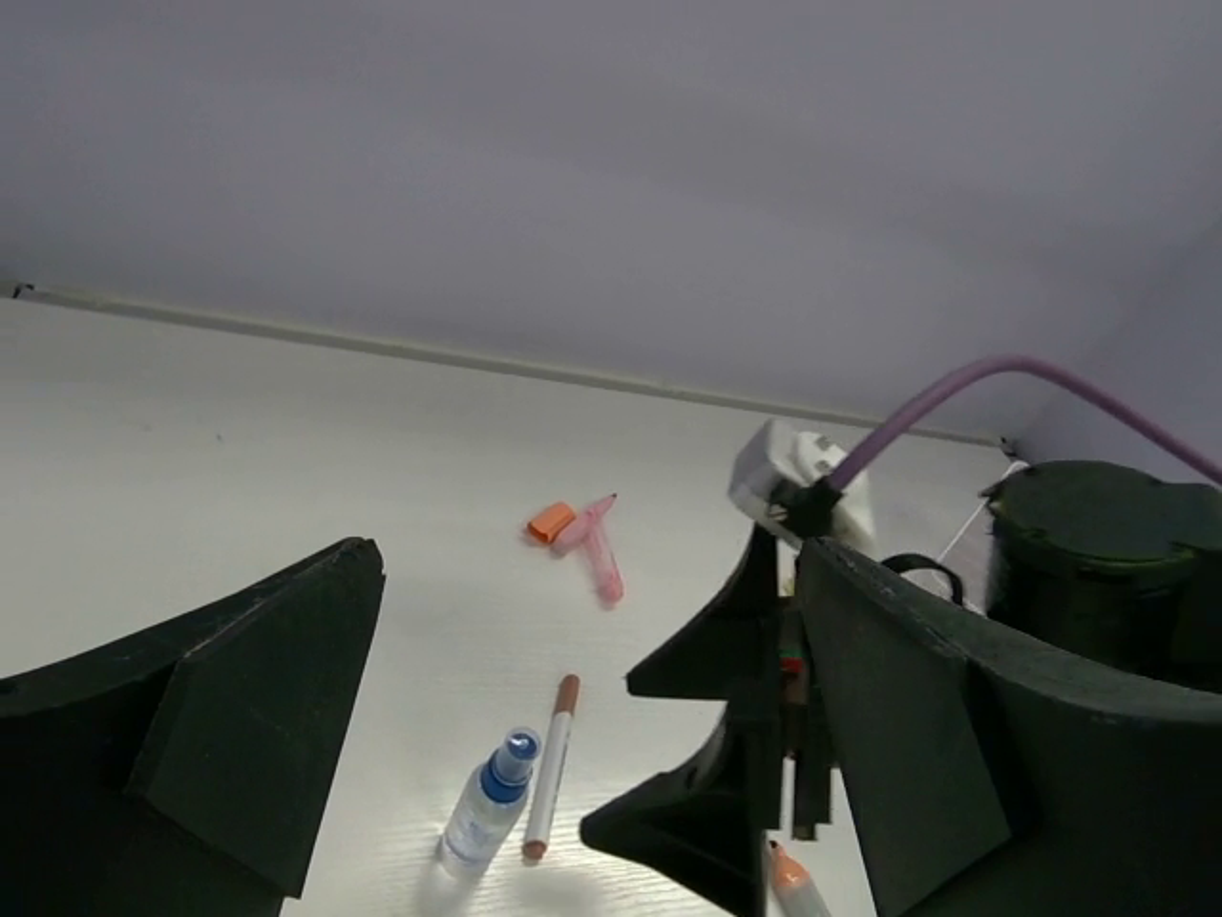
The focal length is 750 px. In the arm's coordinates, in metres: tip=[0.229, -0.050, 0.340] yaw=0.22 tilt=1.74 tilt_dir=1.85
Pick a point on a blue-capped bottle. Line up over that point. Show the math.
Blue-capped bottle: at (489, 807)
Spot straight below the gripper: below the image
Gap right in the image ≈ 0.026 m
Gap up in the image ≈ 0.061 m
Image right, in the arm's axes = (cos(yaw), sin(yaw)) = (cos(0.22), sin(0.22)) = (0.976, 0.218)
Image up, in the arm's axes = (-sin(yaw), cos(yaw)) = (-0.218, 0.976)
Move = gap right × image right + gap up × image up = 0.026 × (0.976, 0.218) + 0.061 × (-0.218, 0.976) = (0.012, 0.065) m
Target = tip + move = (0.229, -0.050) + (0.012, 0.065) = (0.241, 0.015) m
Distance to move = √(0.012² + 0.065²) = 0.066 m
Lined up to begin with (within 0.02 m)? 0.066 ≥ 0.02, so no
